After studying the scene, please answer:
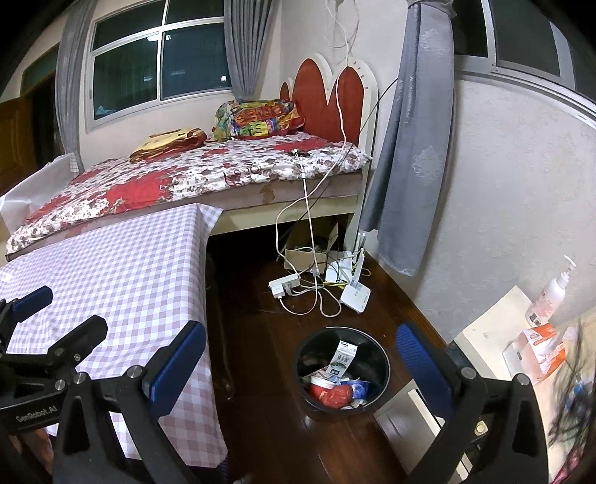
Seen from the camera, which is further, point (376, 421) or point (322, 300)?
point (322, 300)

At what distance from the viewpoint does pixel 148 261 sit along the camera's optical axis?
46.4 centimetres

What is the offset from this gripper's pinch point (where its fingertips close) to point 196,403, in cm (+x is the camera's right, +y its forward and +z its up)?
(-14.6, 11.4, -16.8)

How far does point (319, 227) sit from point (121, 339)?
1.078 meters

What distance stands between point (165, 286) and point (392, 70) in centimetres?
104.8

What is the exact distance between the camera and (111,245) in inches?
20.45

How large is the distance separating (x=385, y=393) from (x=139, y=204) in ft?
3.572

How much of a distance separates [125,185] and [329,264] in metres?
1.010

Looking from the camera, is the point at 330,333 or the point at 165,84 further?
the point at 165,84

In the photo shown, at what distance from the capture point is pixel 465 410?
0.045m

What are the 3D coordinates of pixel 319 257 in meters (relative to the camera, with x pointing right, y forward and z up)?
(0.085, 1.058, -0.006)

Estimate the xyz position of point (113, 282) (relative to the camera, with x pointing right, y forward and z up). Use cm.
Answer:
(-44.0, 40.1, -6.3)

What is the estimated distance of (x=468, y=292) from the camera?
0.591 metres

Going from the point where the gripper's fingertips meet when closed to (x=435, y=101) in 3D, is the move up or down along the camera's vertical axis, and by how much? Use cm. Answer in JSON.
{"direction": "up", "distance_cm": 43.1}

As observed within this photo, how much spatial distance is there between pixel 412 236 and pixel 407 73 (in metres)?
0.487

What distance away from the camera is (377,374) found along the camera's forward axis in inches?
20.98

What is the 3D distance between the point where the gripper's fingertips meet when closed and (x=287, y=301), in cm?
85.2

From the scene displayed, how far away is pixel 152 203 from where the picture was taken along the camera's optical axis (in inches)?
26.65

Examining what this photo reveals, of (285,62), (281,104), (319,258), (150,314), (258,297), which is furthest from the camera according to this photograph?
(285,62)

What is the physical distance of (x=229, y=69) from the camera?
1.581 m

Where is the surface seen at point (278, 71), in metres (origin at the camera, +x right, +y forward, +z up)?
(-0.228, 1.767, 1.888)

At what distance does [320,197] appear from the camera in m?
0.950

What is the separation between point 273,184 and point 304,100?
932 millimetres

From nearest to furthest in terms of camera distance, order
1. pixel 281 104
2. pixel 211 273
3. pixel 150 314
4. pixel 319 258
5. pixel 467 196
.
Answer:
pixel 150 314 < pixel 467 196 < pixel 211 273 < pixel 319 258 < pixel 281 104

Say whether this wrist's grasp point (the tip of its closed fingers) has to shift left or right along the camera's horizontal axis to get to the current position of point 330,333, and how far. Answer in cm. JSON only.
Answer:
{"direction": "right", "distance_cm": 7.8}

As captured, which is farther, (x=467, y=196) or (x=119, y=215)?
(x=119, y=215)

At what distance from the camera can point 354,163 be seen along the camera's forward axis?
88.4 centimetres
